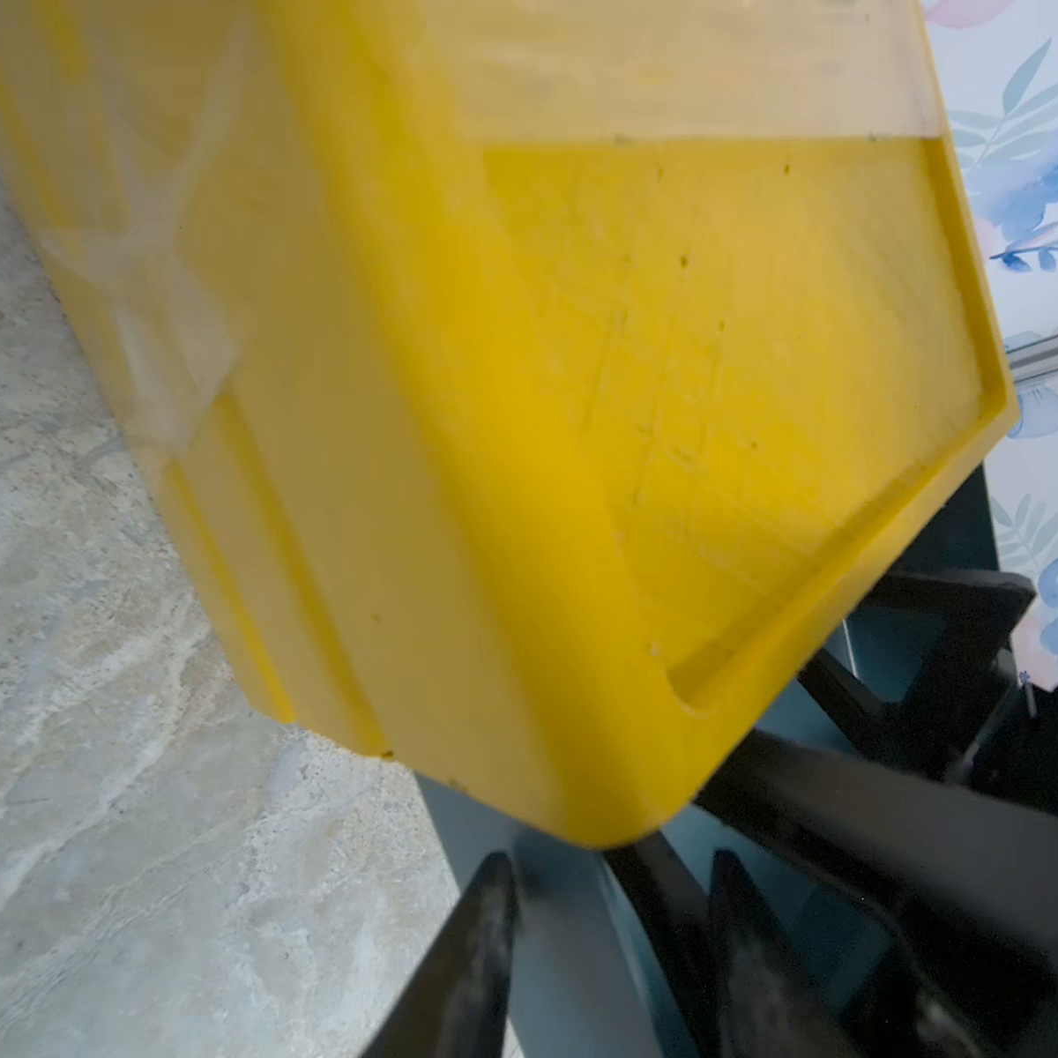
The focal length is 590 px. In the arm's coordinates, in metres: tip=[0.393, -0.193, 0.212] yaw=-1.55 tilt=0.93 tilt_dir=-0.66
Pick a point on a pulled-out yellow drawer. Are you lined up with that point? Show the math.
Pulled-out yellow drawer: pixel (521, 288)
Spot straight below the gripper: (302, 750)
Error right in the picture ≈ -0.041 m (as if seen from straight overhead; perspective puts the point's pixel right of the landing spot)
Error up in the picture ≈ 0.063 m
Picture right, in the arm's axes = (cos(yaw), sin(yaw)) = (cos(-1.55), sin(-1.55)) = (0.021, -1.000)
Picture up, in the arm's axes = (-sin(yaw), cos(yaw)) = (1.000, 0.021)
Move = error right * picture right + error up * picture up = -0.041 * (0.021, -1.000) + 0.063 * (1.000, 0.021) = (0.062, 0.042) m
New position = tip + move = (0.393, -0.193) + (0.062, 0.042) = (0.455, -0.151) m
Length of the move = sqrt(0.062^2 + 0.042^2) = 0.075 m
Lined up (within 0.02 m)? 0.075 >= 0.02, so no
